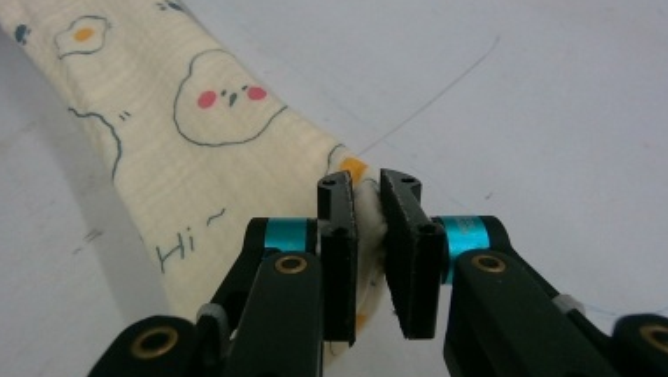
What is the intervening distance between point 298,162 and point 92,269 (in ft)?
0.416

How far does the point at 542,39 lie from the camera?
21.0 cm

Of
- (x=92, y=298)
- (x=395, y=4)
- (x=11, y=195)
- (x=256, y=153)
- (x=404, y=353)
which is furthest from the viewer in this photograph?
(x=395, y=4)

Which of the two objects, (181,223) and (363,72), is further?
(363,72)

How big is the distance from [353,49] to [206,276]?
0.159m

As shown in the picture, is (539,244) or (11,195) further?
(11,195)

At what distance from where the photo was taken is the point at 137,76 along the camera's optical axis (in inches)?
6.38

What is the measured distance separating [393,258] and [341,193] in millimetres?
19

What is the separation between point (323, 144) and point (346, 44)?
0.441ft

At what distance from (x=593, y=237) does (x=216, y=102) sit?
157 millimetres

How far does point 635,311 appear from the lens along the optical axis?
0.463 feet

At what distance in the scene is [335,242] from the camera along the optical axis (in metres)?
0.071

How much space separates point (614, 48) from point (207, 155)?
0.697 ft

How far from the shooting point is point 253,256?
0.249ft

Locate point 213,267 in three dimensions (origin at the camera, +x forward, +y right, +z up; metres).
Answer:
(0.115, -0.037, -0.024)

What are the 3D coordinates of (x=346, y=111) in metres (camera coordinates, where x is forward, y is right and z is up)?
(0.200, 0.006, 0.040)

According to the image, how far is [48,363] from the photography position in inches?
6.05

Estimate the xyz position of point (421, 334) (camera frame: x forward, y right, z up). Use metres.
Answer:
(0.077, 0.018, -0.029)

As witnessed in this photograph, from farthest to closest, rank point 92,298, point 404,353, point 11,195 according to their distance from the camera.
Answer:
point 11,195
point 92,298
point 404,353

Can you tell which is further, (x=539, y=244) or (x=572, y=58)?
(x=572, y=58)

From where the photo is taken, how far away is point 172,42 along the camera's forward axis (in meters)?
0.162

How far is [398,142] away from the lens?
0.615 feet

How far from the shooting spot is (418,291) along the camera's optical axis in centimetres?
7.5
